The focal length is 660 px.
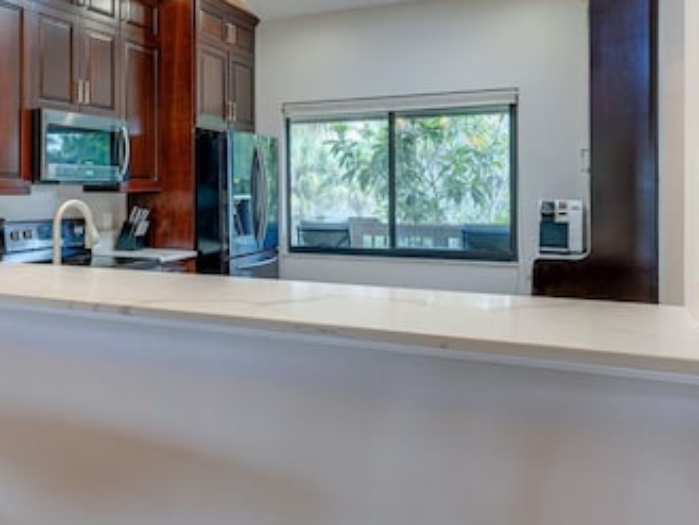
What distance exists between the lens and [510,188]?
4547 mm

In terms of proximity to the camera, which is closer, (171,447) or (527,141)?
(171,447)

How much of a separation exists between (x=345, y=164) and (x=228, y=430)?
361 cm

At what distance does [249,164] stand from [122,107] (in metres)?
0.98

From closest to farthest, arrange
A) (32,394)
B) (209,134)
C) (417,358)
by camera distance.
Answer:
(417,358)
(32,394)
(209,134)

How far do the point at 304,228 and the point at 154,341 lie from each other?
11.6ft

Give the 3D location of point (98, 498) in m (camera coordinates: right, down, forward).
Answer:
(-0.66, 0.61, 1.71)

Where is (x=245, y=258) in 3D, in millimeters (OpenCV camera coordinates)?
(-737, -34, 4553)

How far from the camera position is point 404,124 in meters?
4.80

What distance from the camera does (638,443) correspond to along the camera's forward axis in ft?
4.15

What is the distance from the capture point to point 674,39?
3003 mm

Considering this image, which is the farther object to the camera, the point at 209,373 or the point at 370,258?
the point at 370,258

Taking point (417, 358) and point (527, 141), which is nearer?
point (417, 358)

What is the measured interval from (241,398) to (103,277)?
644mm

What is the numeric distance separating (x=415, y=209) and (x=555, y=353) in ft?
12.3

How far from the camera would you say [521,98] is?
443 cm

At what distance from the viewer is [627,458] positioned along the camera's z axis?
4.18 feet

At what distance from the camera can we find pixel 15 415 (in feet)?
5.89

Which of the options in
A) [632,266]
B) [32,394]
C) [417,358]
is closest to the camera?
[417,358]

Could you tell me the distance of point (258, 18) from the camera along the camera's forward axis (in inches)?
194

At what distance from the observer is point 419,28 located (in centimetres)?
461

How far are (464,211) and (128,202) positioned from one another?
2.37 meters

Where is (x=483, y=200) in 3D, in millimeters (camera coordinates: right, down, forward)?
(907, -435, 4638)
